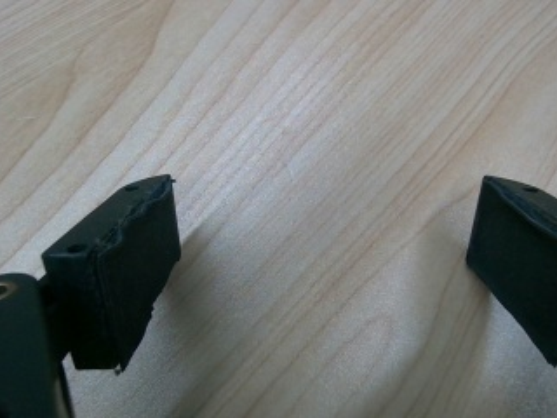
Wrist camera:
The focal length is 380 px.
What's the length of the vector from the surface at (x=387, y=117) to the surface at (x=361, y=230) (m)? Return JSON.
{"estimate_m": 0.040}
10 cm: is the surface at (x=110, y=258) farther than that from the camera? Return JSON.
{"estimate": false}
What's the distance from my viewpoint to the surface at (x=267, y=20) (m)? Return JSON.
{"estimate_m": 0.138}
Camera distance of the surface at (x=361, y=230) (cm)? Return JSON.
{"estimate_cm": 10.2}
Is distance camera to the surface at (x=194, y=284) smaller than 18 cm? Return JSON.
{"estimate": true}
